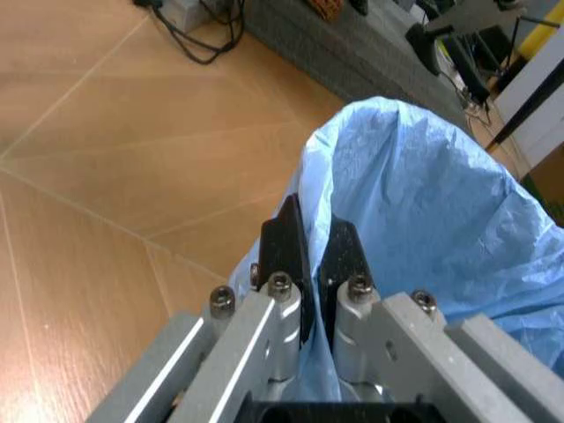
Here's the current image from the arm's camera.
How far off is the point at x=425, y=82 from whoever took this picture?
Maybe 36.3 in.
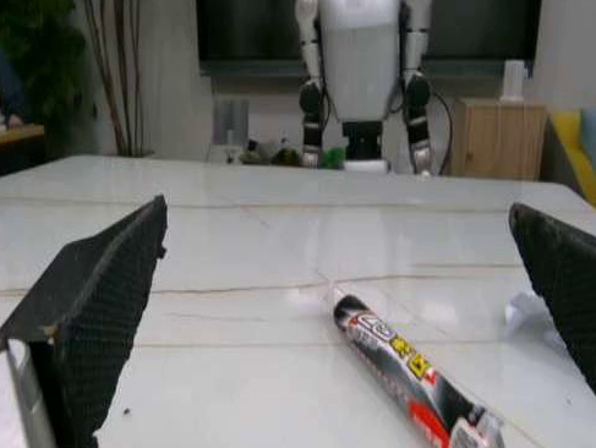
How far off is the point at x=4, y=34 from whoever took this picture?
Maybe 86.8 in.
